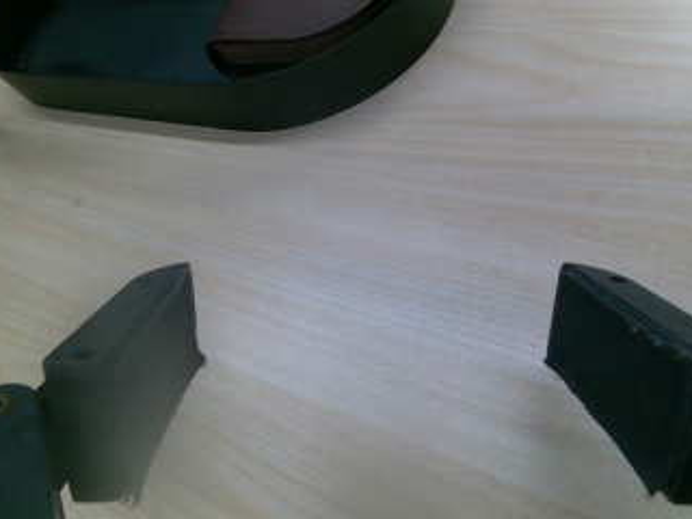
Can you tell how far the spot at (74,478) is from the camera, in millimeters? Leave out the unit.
69
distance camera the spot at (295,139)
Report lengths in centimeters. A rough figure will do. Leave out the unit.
20
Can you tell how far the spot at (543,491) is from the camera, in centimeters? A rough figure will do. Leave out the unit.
12
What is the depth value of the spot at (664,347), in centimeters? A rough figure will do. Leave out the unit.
7
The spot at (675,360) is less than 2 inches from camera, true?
no
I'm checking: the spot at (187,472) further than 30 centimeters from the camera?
no
